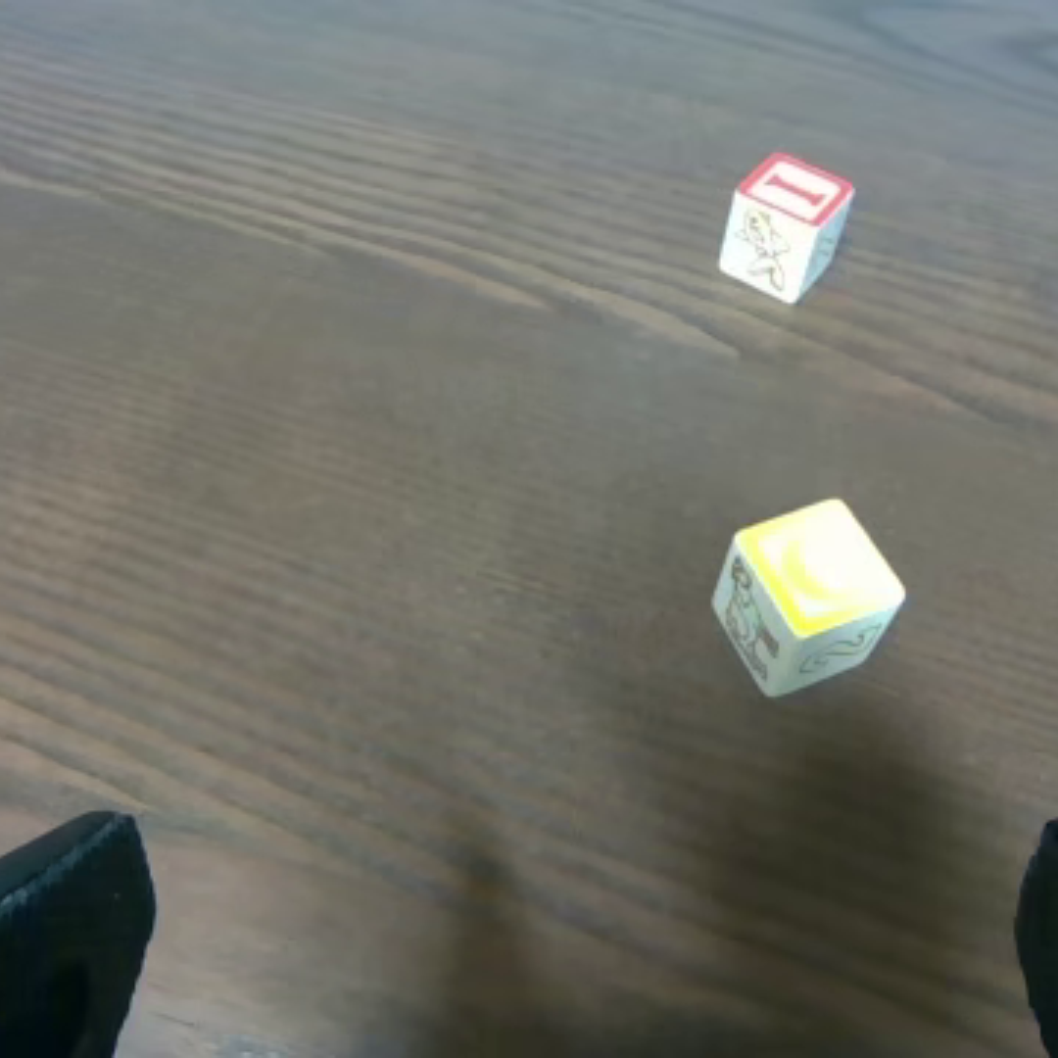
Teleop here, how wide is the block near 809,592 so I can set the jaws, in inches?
1.6 in.
